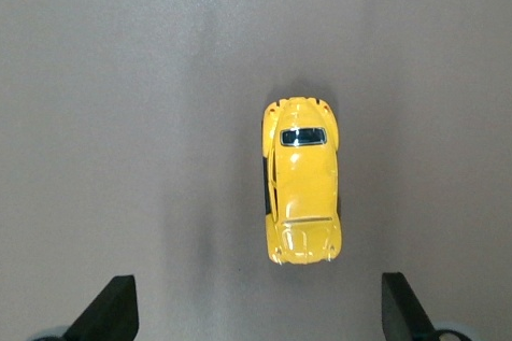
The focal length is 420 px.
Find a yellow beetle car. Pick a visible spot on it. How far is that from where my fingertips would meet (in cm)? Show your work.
Where the fingertips would meet: pixel (261, 280), depth: about 16.4 cm
Yellow beetle car: pixel (299, 124), depth: about 25.3 cm
Ahead = object depth - fingertip depth = 25.3 - 16.4 = 8.9 cm
Right of the fingertips: about 1.7 cm
Down from the fingertips: about -6.2 cm
Straight-line distance = sqrt(ahead^2 + right^2 + down^2) = sqrt(8.9^2 + 1.7^2 + (-6.2)^2) = 11.0 cm
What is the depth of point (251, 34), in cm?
26.6
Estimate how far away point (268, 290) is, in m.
0.292
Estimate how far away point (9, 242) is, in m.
0.271
